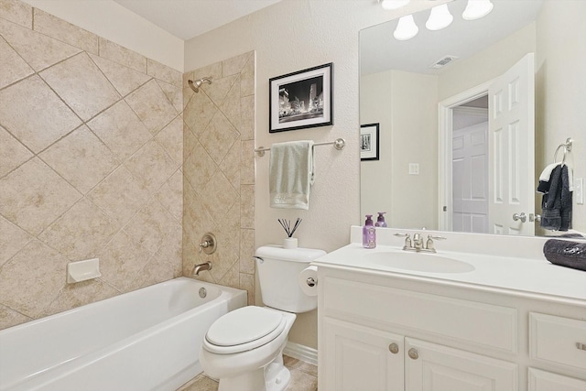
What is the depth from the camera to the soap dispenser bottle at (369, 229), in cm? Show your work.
Opposite edges: (369, 214), (369, 248)
Real span across the view ≈ 18.2 cm
Apparent span = 248 - 214 = 34 px
Focal length ≈ 280 px
Distance = focal length * real span / apparent span = 280 * 18.2 / 34 = 149.9 cm
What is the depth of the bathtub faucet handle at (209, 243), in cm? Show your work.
Opposite edges: (208, 232), (208, 254)
Real span across the view ≈ 17.5 cm
Apparent span = 254 - 232 = 22 px
Distance = focal length * real span / apparent span = 280 * 17.5 / 22 = 222.7 cm
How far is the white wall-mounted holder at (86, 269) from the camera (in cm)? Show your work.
Opposite edges: (66, 274), (100, 268)
Real span across the view ≈ 21.5 cm
Apparent span = sqrt((100 - 66)^2 + (274 - 268)^2) = 35 px
Distance = focal length * real span / apparent span = 280 * 21.5 / 35 = 172.0 cm
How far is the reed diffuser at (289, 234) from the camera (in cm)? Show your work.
Opposite edges: (289, 220), (289, 248)
Real span across the view ≈ 18.9 cm
Apparent span = 248 - 220 = 28 px
Distance = focal length * real span / apparent span = 280 * 18.9 / 28 = 189.0 cm
